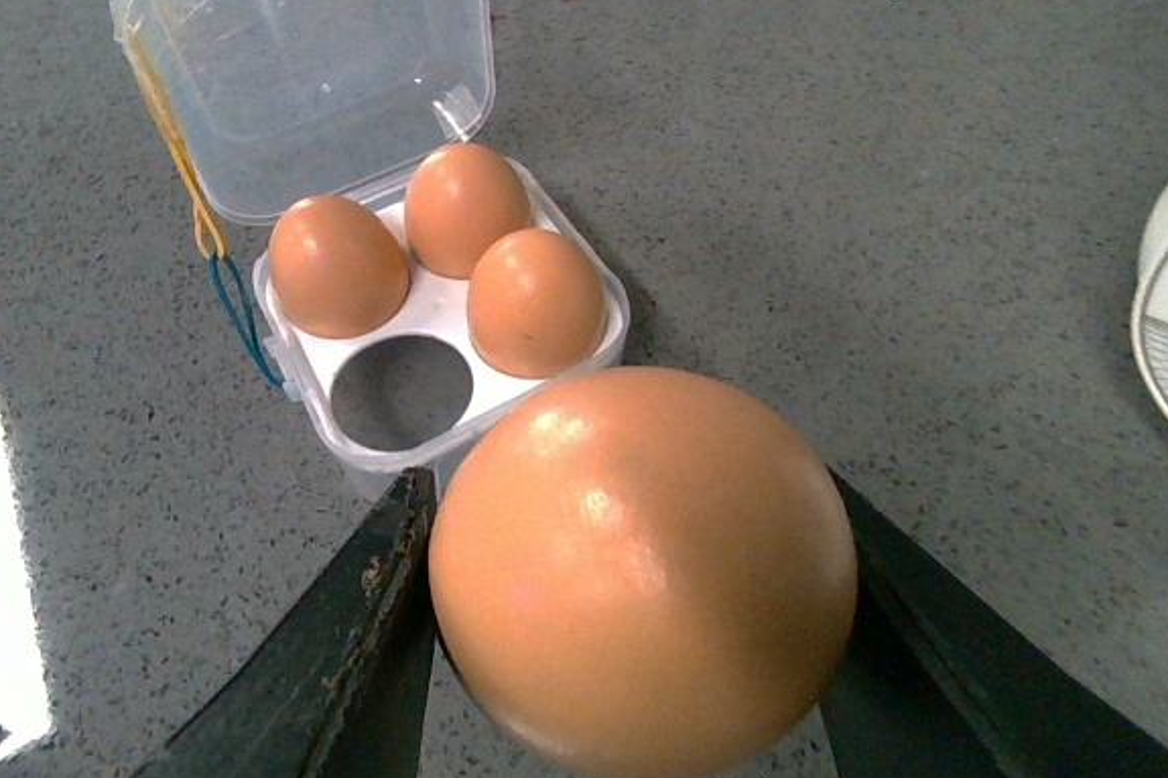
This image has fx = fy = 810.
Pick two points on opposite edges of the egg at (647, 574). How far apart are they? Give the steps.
True span ≈ 4.1 cm
Edges: (429, 574), (856, 574)
Span in the image = 856 − 429 = 427 px
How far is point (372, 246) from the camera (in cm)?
24.6
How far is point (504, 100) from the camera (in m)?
0.371
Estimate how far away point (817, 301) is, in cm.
28.7
